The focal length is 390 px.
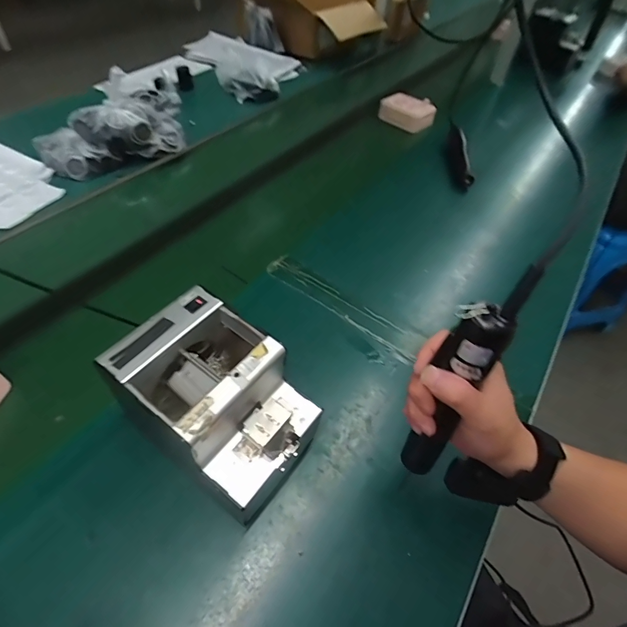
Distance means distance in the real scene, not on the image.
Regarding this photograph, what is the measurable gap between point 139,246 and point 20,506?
657mm

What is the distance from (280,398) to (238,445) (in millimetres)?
65

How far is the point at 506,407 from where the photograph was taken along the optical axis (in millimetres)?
319

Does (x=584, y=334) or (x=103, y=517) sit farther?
(x=584, y=334)

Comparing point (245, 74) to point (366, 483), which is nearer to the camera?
point (366, 483)

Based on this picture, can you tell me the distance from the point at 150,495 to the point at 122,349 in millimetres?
183

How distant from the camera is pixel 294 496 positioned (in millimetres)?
430

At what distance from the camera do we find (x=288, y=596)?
38.3cm

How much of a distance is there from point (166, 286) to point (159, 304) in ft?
0.157

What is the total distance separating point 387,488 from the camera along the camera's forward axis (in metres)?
0.448

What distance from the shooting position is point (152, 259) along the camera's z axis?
0.966 metres

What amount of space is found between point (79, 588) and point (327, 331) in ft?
1.299

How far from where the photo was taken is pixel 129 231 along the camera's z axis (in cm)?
87.1

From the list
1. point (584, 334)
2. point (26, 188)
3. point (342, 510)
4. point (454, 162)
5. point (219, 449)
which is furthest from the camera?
point (584, 334)

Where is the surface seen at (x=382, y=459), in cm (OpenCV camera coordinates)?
(8.3, 17.4, 46.4)

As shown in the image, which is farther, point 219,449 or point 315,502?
point 315,502

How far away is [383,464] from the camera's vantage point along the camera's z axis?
0.461 metres

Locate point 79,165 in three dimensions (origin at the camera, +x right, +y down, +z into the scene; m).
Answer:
(-0.458, -0.290, 0.760)

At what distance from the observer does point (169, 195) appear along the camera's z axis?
950mm

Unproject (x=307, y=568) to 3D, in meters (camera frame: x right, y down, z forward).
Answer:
(-0.006, 0.260, 0.397)

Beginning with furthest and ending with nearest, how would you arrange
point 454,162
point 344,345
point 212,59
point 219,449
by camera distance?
point 212,59, point 454,162, point 344,345, point 219,449

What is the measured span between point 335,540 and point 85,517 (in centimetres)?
26.4

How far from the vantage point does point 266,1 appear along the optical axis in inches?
45.92
